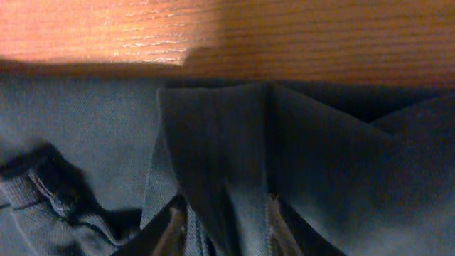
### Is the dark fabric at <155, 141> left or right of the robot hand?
left

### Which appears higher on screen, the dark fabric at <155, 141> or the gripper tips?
the dark fabric at <155, 141>

